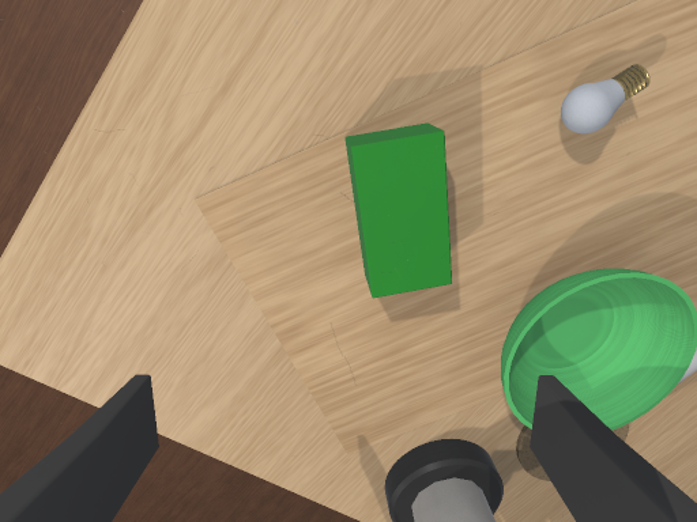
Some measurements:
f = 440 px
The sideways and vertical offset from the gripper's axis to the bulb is 5.0 in to the right and 3.6 in up.
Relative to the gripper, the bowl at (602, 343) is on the right.
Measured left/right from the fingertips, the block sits 1.1 in to the right.
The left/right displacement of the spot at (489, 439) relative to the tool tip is 4.4 in to the right.
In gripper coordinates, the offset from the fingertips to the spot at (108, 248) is 5.2 in to the left, 0.6 in up and 5.3 in forward.
